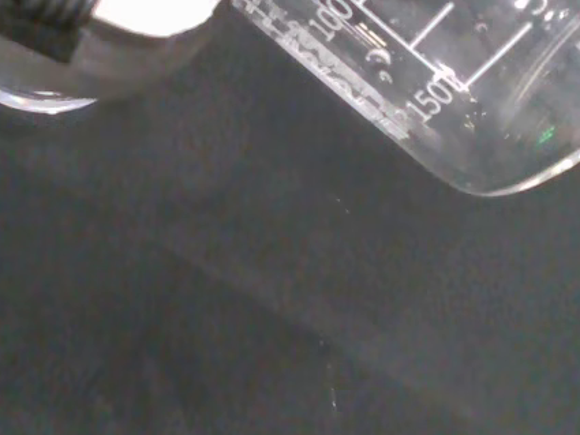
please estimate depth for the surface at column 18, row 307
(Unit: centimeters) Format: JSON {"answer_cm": 23.9}
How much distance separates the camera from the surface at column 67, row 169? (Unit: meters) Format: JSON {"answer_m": 0.253}
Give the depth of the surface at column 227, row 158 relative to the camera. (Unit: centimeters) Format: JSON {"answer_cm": 27.6}
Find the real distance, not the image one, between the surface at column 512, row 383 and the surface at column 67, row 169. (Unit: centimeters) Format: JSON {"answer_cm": 17.2}
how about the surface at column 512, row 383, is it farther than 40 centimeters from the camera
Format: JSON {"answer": false}
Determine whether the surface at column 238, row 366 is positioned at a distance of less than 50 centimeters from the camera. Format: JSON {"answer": true}
